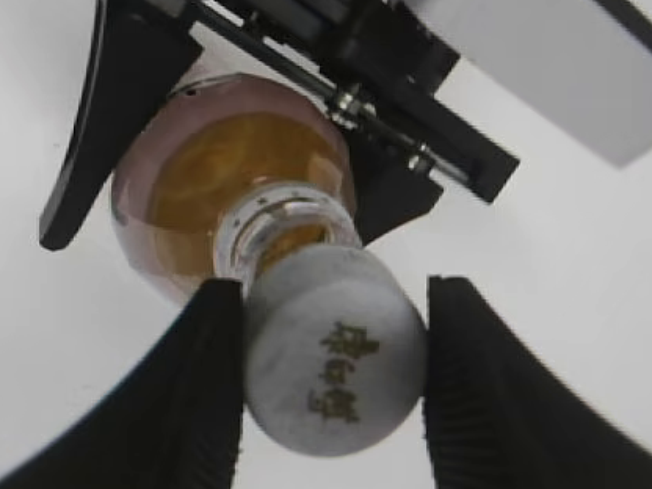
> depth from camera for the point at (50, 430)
~0.370 meters.
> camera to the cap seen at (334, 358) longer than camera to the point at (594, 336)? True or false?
False.
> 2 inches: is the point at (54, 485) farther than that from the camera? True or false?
True.
